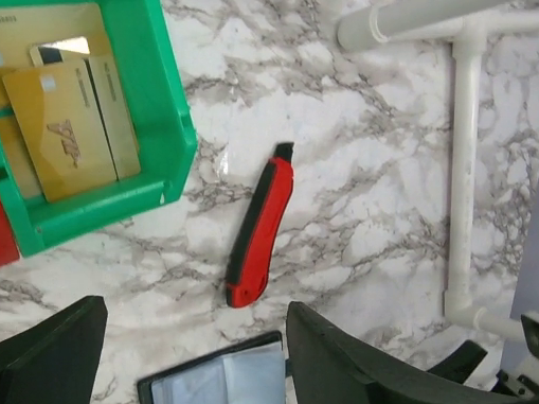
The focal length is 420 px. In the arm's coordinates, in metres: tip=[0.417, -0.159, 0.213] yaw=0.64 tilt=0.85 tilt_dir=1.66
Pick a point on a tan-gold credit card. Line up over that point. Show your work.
Tan-gold credit card: pixel (2, 34)
Where the gripper would land: (68, 245)
Gap right in the image ≈ -0.037 m
Gap up in the image ≈ 0.137 m
Image right, in the arm's axes = (cos(yaw), sin(yaw)) = (cos(0.64), sin(0.64)) = (0.802, 0.597)
Image up, in the arm's axes = (-sin(yaw), cos(yaw)) = (-0.597, 0.802)
Move = gap right * image right + gap up * image up = -0.037 * (0.802, 0.597) + 0.137 * (-0.597, 0.802) = (-0.111, 0.088) m
Goal = tip + move = (0.417, -0.159) + (-0.111, 0.088) = (0.306, -0.071) m
Distance to move = sqrt((-0.111)^2 + 0.088^2) = 0.142 m
Already lined up (within 0.02 m)? 0.142 >= 0.02, so no
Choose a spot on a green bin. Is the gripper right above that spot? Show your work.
Green bin: pixel (42, 225)
Where the gripper would land: (68, 245)
Gap right in the image ≈ -0.025 m
Gap up in the image ≈ 0.020 m
Image right, in the arm's axes = (cos(yaw), sin(yaw)) = (cos(0.64), sin(0.64)) = (0.802, 0.597)
Image up, in the arm's axes = (-sin(yaw), cos(yaw)) = (-0.597, 0.802)
Move = gap right * image right + gap up * image up = -0.025 * (0.802, 0.597) + 0.020 * (-0.597, 0.802) = (-0.032, 0.001) m
Goal = tip + move = (0.417, -0.159) + (-0.032, 0.001) = (0.385, -0.158) m
Distance to move = sqrt((-0.032)^2 + 0.001^2) = 0.032 m
Lined up (within 0.02 m)? 0.032 >= 0.02, so no
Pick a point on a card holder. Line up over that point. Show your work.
Card holder: pixel (202, 366)
Where the gripper would land: (68, 245)
Gap right in the image ≈ 0.113 m
Gap up in the image ≈ -0.121 m
Image right, in the arm's axes = (cos(yaw), sin(yaw)) = (cos(0.64), sin(0.64)) = (0.802, 0.597)
Image up, in the arm's axes = (-sin(yaw), cos(yaw)) = (-0.597, 0.802)
Move = gap right * image right + gap up * image up = 0.113 * (0.802, 0.597) + (-0.121) * (-0.597, 0.802) = (0.163, -0.030) m
Goal = tip + move = (0.417, -0.159) + (0.163, -0.030) = (0.580, -0.189) m
Distance to move = sqrt(0.163^2 + (-0.030)^2) = 0.166 m
Already lined up (within 0.02 m)? 0.166 >= 0.02, so no
